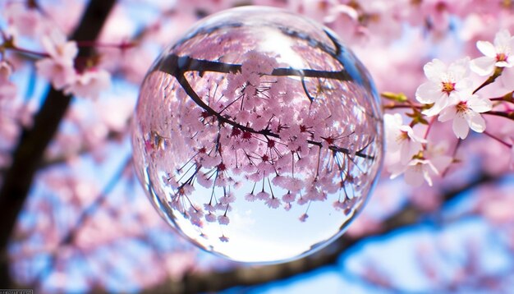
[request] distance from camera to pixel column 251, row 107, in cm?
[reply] 34.4 cm
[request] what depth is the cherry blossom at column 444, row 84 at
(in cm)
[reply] 37.7 cm
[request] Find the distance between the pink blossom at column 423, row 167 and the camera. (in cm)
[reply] 40.6 cm
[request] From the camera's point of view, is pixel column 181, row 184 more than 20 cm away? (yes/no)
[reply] yes
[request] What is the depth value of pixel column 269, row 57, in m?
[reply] 0.356 m
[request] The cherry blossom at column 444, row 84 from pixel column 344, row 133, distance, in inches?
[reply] 2.2 in
